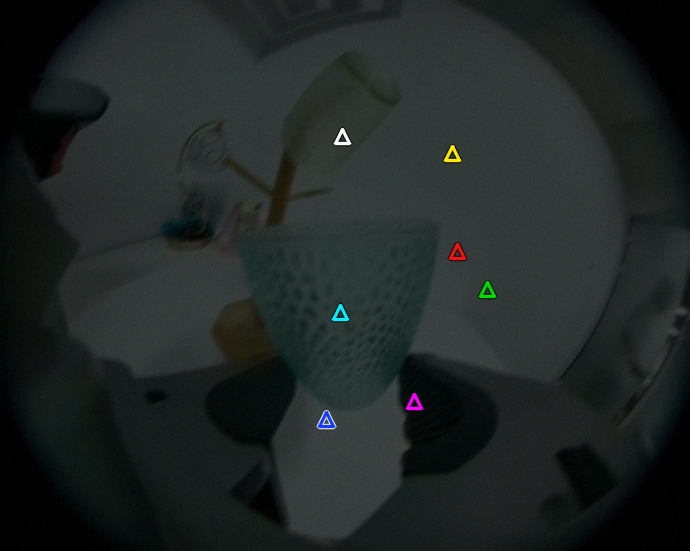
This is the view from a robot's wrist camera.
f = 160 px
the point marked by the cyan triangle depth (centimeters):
5.0
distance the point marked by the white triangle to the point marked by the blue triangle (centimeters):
29.5
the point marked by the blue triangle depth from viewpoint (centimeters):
15.8
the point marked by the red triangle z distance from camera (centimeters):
53.7
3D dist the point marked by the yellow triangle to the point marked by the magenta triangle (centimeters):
68.5
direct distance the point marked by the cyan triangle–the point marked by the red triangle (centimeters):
65.0
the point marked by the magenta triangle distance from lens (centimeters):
6.7
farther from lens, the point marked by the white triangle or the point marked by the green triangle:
point marked by the green triangle
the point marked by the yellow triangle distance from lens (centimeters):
43.0
